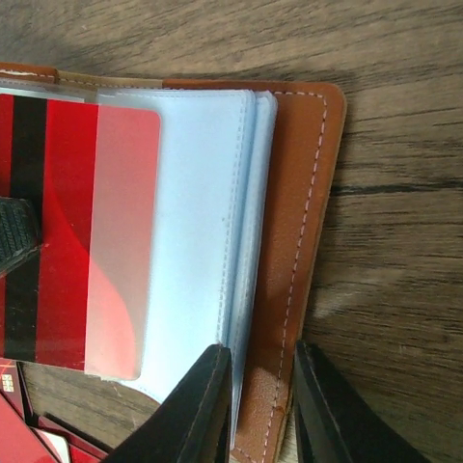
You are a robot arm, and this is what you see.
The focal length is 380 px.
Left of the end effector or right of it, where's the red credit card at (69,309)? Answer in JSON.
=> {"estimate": "left"}
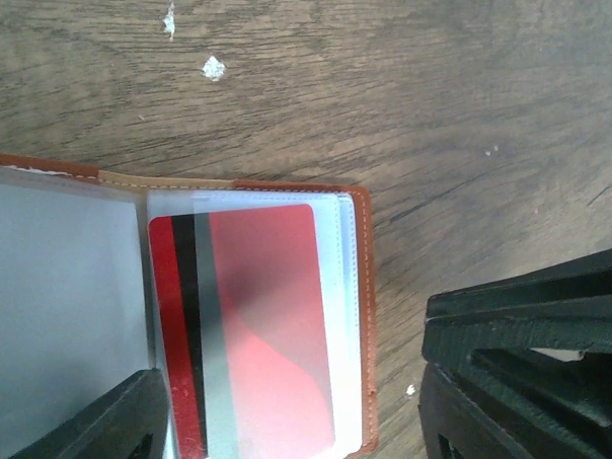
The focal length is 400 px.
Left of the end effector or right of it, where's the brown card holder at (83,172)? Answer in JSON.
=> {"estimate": "left"}
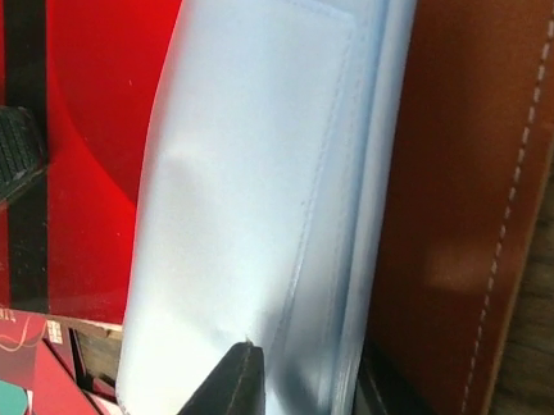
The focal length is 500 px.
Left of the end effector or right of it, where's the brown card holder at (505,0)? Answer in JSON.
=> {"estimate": "right"}
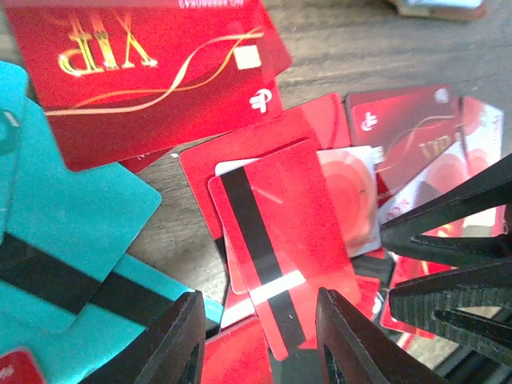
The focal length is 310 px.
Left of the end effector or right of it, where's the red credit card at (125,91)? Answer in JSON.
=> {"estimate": "left"}
